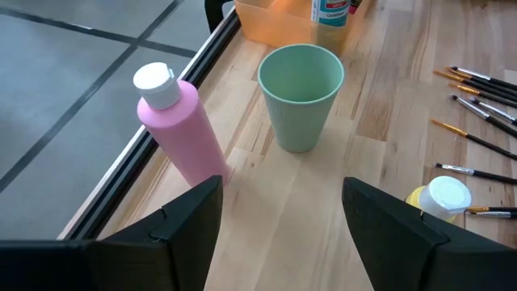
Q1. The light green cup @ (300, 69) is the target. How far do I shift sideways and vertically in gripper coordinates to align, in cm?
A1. Go 3.4 cm right and 3.8 cm up.

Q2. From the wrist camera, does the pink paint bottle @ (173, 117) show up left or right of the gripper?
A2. I'm going with left.

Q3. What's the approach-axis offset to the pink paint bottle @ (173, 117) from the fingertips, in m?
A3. 0.099 m forward.

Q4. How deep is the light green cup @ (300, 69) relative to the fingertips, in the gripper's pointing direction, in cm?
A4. Still 20.8 cm.

